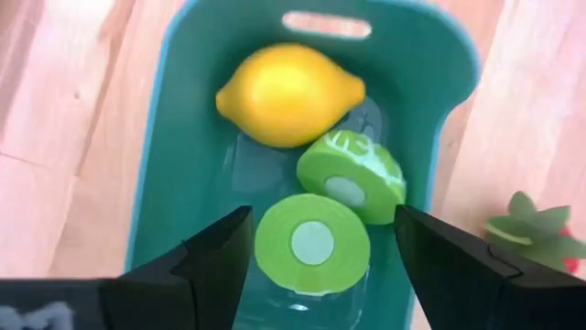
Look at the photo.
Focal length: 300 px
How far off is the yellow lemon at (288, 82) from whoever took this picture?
approx. 11.3 cm

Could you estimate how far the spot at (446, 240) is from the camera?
approx. 7.6 cm

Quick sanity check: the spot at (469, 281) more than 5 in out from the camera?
no

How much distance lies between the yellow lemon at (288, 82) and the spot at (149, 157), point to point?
approx. 5.6 cm

